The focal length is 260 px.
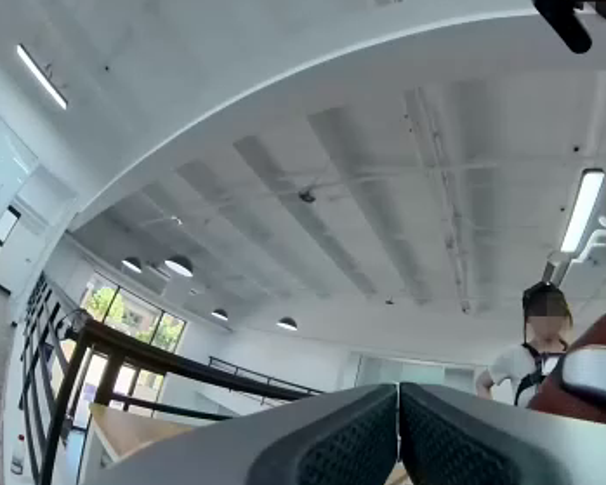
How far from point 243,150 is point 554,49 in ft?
13.33

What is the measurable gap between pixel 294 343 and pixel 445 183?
23.664 ft

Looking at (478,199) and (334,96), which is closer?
(334,96)

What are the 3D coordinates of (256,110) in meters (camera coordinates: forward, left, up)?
(1.422, 0.281, 0.708)

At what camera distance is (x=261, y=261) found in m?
7.22

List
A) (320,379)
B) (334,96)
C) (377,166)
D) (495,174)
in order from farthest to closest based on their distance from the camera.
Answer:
(320,379) > (377,166) > (495,174) > (334,96)

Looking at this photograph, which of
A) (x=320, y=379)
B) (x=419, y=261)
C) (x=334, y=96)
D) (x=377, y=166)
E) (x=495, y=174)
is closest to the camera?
(x=334, y=96)

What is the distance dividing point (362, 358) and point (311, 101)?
24.040 feet

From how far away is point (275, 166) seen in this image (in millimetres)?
4206

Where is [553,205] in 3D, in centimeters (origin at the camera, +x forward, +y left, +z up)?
(227.2, -302.0, 52.6)

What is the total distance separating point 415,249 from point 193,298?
8.05m

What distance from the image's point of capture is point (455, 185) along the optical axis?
2.85 m

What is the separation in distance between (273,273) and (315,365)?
302.9cm

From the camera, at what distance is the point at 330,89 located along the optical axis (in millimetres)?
1136

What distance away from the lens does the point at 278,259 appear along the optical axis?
21.810 feet

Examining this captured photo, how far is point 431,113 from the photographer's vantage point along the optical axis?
7.470ft

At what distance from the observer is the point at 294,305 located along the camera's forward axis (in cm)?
885.4

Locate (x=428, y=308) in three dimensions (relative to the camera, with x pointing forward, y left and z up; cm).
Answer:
(620.8, -319.6, -176.2)

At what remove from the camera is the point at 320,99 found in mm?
1210

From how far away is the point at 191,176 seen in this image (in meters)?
5.11

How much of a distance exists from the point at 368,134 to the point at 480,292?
4.13 m

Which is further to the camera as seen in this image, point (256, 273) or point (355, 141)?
point (256, 273)

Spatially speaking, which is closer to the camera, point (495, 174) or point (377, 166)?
point (495, 174)
